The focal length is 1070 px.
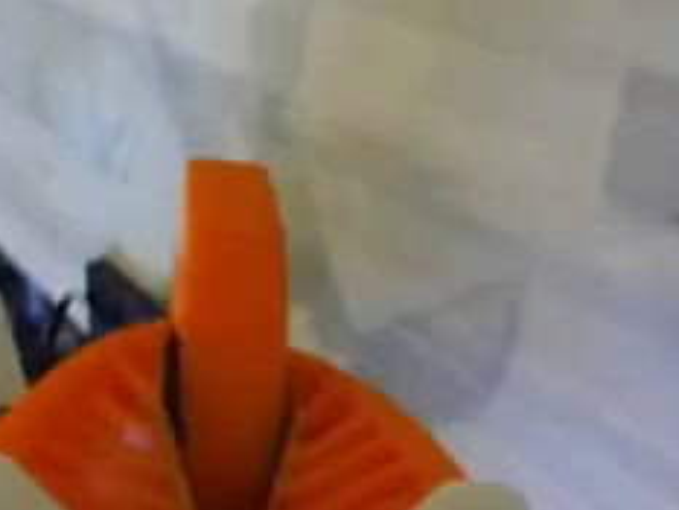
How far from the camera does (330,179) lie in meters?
0.43

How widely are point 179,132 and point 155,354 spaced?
0.36 meters

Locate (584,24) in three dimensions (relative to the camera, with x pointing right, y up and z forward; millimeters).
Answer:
(69, 66, 320)

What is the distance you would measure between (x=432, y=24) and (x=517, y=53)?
1.54 inches

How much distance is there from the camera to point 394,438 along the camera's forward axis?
0.572 ft

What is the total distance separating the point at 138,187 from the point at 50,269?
174 millimetres

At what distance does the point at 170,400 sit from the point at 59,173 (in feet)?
1.71

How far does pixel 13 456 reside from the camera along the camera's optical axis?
15.9 cm

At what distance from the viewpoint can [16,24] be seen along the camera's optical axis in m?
0.67

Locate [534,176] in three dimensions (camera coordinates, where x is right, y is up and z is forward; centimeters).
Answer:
(6.0, 2.5, 34.8)

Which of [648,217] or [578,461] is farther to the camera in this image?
[578,461]

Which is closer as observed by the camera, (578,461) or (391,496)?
(391,496)

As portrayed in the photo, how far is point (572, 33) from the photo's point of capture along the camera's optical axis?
0.32 m

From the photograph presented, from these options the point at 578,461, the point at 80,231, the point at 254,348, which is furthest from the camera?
the point at 80,231

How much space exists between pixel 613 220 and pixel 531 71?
52 mm

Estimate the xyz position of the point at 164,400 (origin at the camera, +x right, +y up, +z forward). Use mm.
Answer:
(-29, -24, 175)

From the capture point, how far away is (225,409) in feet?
0.59

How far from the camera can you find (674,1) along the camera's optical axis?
0.29 m

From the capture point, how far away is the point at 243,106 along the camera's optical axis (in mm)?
476

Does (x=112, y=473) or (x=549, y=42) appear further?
(x=549, y=42)

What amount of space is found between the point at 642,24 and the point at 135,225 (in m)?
0.35

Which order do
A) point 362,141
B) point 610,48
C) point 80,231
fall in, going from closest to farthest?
point 610,48
point 362,141
point 80,231

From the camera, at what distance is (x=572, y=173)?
334mm
